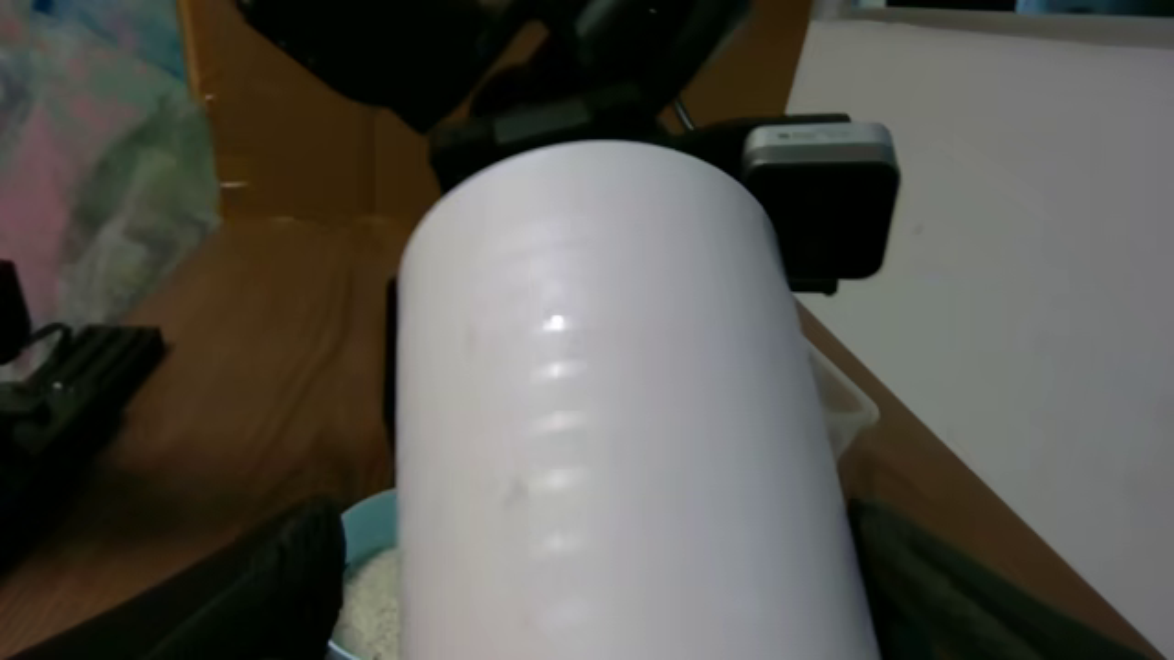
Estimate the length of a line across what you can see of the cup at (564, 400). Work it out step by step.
Real span ~ 6.6 cm
Opposite edges: (398, 400), (817, 400)
Span in the image = 817 - 398 = 419 px
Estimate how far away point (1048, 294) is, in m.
0.488
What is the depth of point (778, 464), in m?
0.078
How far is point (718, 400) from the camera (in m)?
0.079
